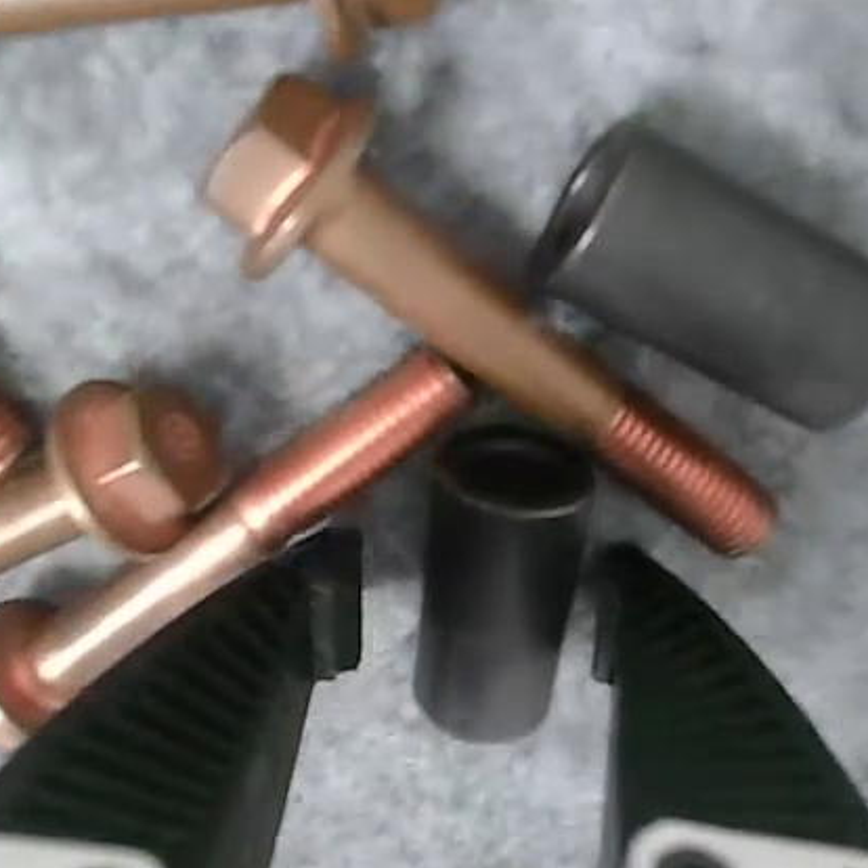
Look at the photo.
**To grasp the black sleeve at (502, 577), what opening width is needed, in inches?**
0.7 inches.

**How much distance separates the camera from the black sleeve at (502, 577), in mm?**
101 millimeters.

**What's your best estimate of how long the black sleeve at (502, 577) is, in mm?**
38 millimeters.

